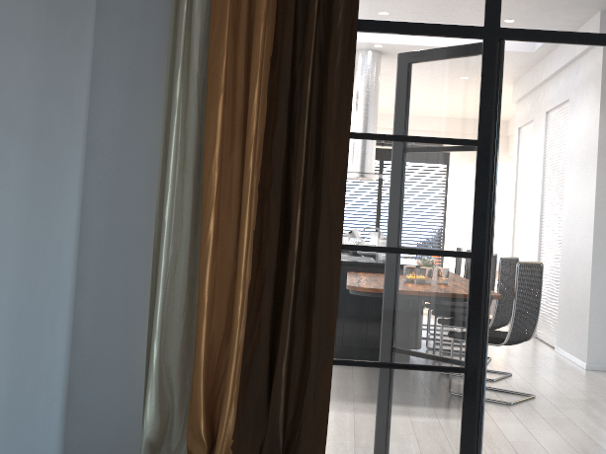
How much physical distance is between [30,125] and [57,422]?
1311 millimetres

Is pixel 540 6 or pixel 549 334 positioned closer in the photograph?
pixel 540 6

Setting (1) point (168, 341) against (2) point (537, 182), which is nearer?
(1) point (168, 341)

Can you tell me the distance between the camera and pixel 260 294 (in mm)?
3696

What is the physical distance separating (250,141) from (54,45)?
857 mm

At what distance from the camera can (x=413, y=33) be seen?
3.97 m

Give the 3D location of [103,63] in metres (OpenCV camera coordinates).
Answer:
(-0.87, -0.71, 3.83)

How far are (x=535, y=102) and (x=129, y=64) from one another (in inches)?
320

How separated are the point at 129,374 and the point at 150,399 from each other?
20 cm

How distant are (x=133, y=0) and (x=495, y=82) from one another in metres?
1.66

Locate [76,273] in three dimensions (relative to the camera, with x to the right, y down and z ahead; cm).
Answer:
(-98, 20, 384)

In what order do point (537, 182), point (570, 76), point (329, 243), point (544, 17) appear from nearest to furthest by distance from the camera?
point (329, 243)
point (544, 17)
point (570, 76)
point (537, 182)

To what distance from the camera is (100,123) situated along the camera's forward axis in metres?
3.84

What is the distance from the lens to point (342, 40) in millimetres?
3645

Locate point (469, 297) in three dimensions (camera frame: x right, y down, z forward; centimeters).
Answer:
(75, 32, 396)

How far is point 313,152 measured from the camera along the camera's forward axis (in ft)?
12.1

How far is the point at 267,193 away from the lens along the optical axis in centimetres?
370

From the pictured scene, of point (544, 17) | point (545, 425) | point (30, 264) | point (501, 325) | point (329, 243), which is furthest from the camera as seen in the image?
point (501, 325)

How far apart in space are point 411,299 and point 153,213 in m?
1.21

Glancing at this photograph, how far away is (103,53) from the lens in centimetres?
383

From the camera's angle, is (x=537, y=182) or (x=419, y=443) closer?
(x=419, y=443)

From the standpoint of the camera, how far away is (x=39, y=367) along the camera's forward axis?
346 cm

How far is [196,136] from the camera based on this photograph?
3744 millimetres
